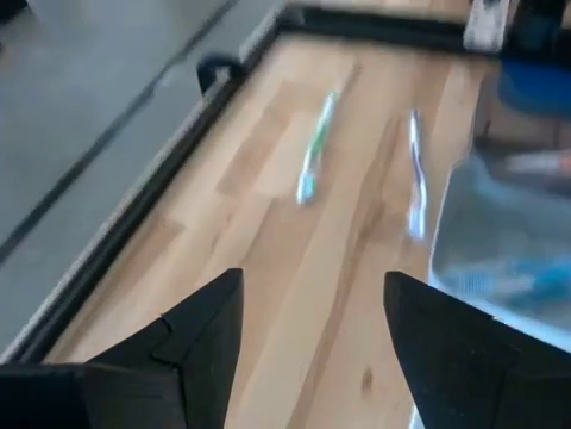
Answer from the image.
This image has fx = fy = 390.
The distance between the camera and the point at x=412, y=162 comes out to 44.6 cm.
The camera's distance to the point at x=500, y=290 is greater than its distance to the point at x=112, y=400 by 24.6 cm.
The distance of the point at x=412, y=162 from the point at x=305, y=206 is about 13.6 cm.
